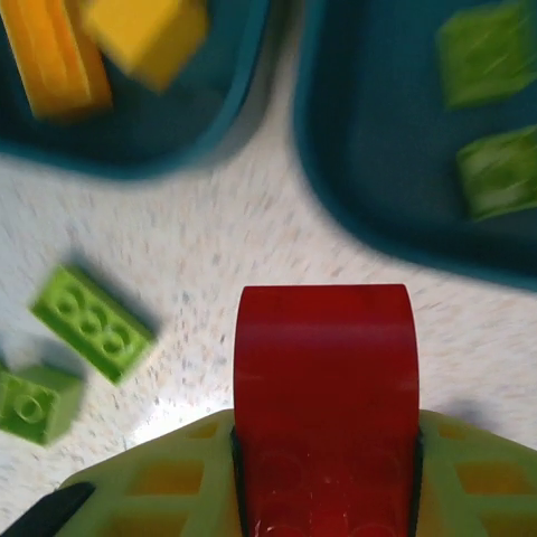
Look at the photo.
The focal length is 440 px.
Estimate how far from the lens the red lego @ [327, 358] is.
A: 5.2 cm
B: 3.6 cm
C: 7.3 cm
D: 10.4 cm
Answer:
C
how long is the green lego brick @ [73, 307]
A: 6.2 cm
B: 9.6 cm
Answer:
A
